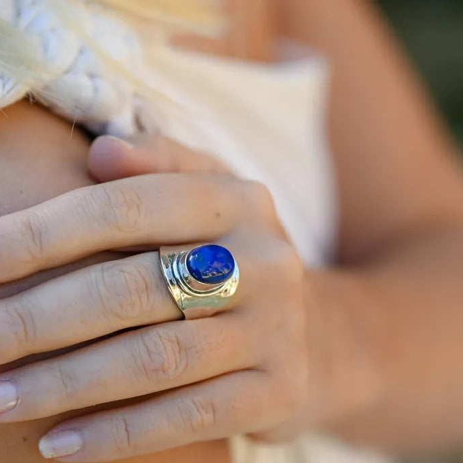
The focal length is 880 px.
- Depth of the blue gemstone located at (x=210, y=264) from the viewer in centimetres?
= 23
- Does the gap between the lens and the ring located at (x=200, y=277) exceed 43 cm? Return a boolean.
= false
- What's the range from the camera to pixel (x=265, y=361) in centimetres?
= 25
